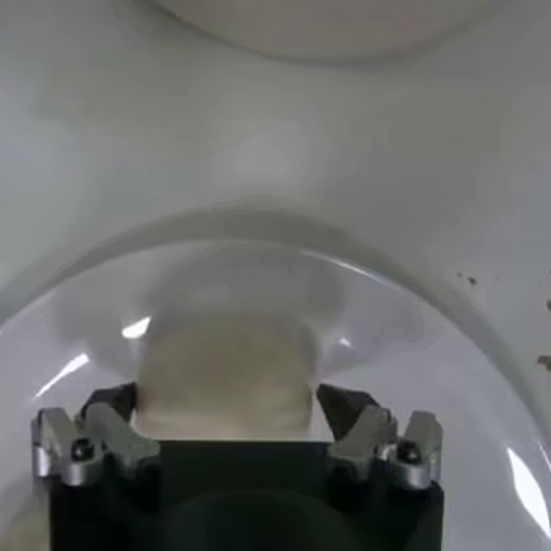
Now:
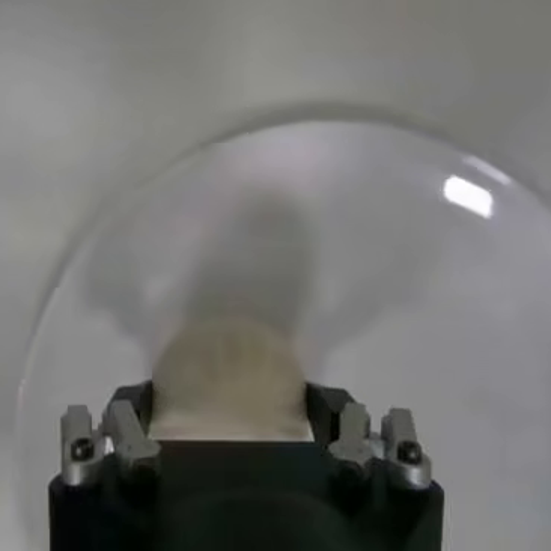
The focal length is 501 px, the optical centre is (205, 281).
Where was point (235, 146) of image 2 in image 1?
[101, 273]
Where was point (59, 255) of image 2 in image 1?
out of view
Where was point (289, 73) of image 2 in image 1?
[168, 179]
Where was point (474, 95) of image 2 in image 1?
[368, 190]
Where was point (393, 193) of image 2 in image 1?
[283, 306]
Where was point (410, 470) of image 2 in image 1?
on the gripper
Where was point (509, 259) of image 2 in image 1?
[415, 368]
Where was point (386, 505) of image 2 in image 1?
on the gripper
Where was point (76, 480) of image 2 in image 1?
on the gripper
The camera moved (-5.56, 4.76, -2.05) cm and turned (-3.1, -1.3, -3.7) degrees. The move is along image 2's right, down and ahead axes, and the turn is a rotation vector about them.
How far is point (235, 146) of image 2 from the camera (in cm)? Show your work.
Match in image 1: (101, 273)
Lens distortion: small
Corrected for the turn = (101, 273) rotated by (3.1, 1.3, 3.7) degrees = (114, 240)
Disparity in x = 114 - 235 = -121 px
Pixels from centre = 114 - 205 = -91 px
Depth = (focal length · move right - pixels from centre · move ahead) / disparity = (501 · (-5.56) - (-91) · (-2.05)) / (-121) = (-2785.56 - 186.55) / (-121) = -2972.11 / (-121) = 24.6 cm
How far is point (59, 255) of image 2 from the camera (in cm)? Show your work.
Match in image 1: out of view, so can't triangulate
Depth by eye ≈ 26.5 cm
